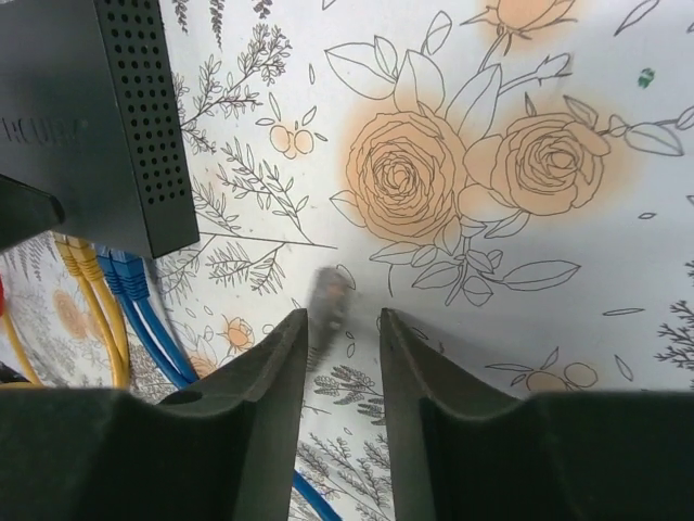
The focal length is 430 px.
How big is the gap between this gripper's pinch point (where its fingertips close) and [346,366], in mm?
32

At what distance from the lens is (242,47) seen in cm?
14.5

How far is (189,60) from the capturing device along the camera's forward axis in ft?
0.525

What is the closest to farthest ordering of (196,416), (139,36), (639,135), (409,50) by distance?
(196,416) → (639,135) → (409,50) → (139,36)

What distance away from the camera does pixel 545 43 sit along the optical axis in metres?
0.099

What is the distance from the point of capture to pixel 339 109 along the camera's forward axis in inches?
5.26

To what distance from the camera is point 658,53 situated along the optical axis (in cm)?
8.9

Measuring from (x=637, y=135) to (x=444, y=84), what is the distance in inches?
1.89

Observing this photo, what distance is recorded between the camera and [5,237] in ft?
0.600

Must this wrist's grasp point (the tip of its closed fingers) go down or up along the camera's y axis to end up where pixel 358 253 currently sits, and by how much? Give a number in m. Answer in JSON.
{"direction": "up", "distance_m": 0.023}

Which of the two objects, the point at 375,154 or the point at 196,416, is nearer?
the point at 196,416

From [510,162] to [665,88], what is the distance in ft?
0.115

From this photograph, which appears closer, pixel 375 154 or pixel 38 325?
pixel 375 154

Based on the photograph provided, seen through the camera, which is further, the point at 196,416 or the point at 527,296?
the point at 527,296

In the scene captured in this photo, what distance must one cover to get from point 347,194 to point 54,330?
1.020 feet

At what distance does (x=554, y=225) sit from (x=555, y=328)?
3.1 centimetres

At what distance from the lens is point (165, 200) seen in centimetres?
17.5

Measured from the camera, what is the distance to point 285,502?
9.0 centimetres

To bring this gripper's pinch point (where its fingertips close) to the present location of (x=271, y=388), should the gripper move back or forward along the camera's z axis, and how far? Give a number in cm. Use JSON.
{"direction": "back", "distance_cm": 6.7}

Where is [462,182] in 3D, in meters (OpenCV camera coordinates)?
(0.033, -0.024, 0.121)

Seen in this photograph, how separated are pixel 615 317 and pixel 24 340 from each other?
46.0cm

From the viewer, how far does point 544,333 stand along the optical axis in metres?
0.124

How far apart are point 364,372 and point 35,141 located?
0.183 meters

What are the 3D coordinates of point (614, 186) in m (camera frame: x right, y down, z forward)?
(0.064, -0.019, 0.102)

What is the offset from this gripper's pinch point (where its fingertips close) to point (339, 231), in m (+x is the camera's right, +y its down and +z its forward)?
(-0.001, -0.031, 0.001)

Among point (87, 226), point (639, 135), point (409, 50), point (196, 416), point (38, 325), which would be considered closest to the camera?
point (196, 416)

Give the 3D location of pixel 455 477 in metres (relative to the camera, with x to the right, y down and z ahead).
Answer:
(0.014, 0.027, 0.053)
